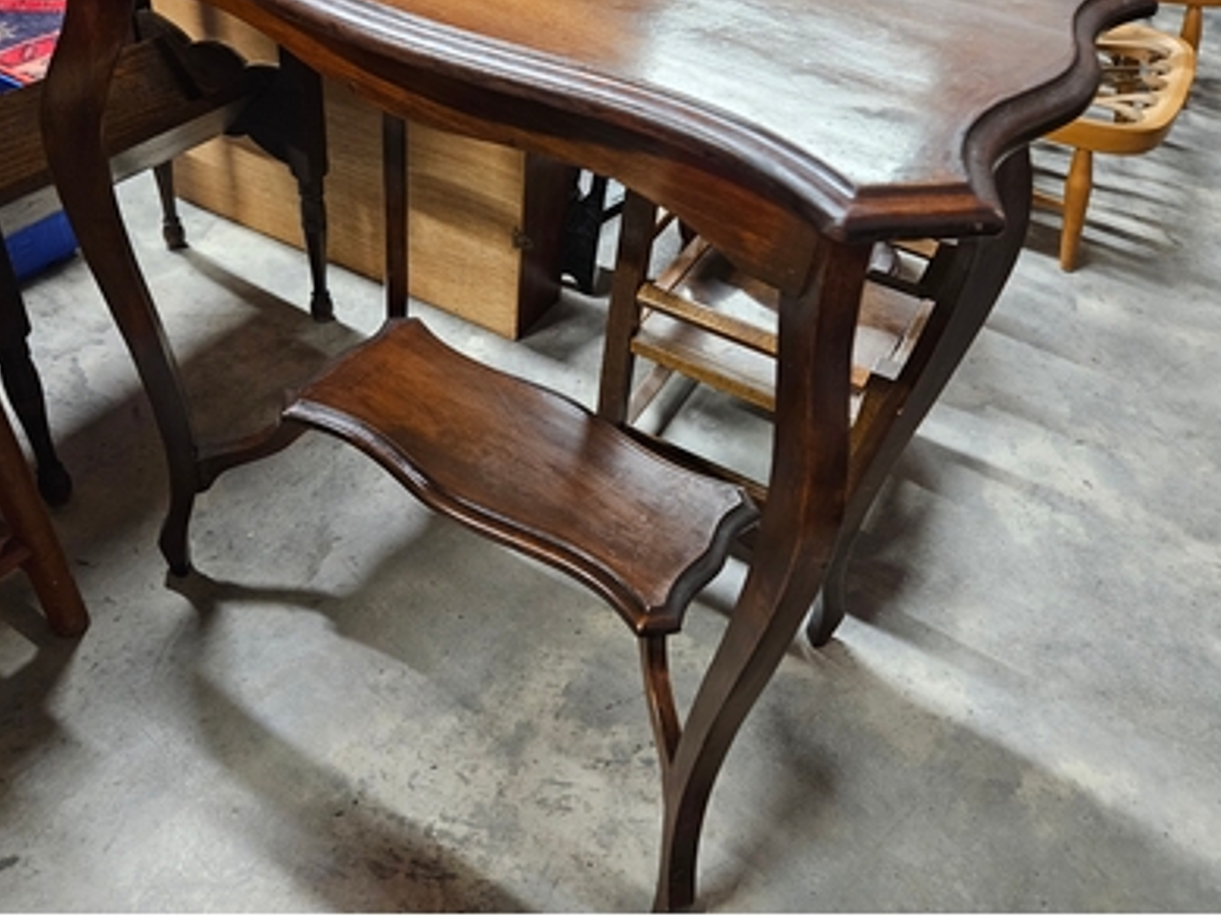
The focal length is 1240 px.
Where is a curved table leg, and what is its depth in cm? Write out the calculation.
Pixel: (773, 557)
Endpoints: (673, 909), (861, 249)
Apparent span = sqrt((861 - 673)^2 + (909 - 249)^2) = 686 px
Physical span: about 50.1 cm
Distance = focal length * physical span / apparent span = 1240 * 50.1 / 686 = 90.6 cm
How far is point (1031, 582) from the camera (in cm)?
154.0
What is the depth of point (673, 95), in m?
0.841
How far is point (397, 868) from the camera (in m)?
1.219
